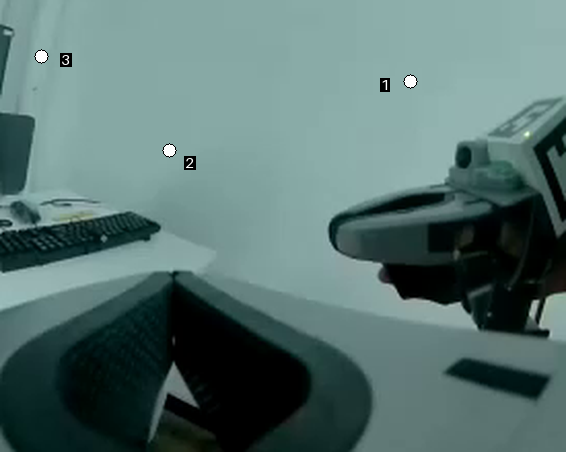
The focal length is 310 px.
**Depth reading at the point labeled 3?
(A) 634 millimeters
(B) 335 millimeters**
A

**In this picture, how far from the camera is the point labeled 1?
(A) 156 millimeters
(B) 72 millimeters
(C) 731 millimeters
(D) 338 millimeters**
C

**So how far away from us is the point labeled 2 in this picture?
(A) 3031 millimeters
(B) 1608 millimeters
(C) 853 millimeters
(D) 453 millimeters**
C

